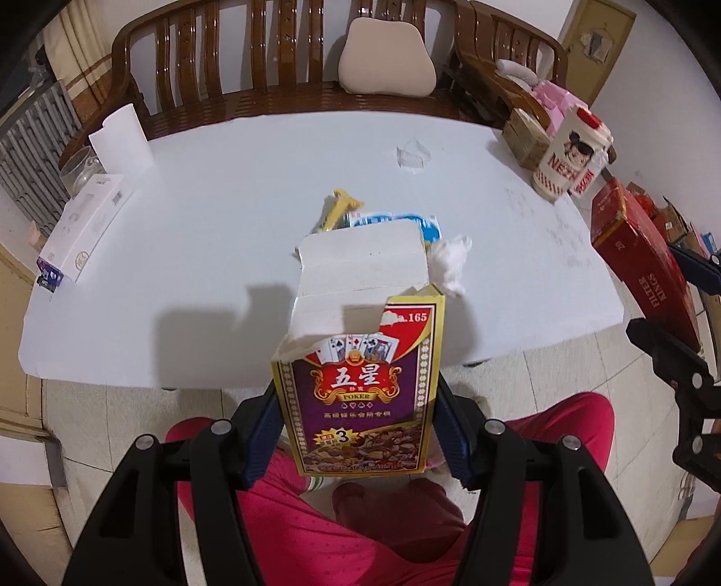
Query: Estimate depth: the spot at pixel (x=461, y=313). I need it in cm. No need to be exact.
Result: 29
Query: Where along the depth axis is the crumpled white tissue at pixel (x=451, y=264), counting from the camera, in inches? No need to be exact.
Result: 10
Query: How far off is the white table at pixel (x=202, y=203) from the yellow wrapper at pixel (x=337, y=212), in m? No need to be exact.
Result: 0.20
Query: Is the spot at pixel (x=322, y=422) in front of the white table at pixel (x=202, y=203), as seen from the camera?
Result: yes
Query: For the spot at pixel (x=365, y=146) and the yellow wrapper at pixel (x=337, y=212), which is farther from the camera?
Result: spot at pixel (x=365, y=146)
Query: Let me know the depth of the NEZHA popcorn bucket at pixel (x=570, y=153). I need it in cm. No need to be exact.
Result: 29
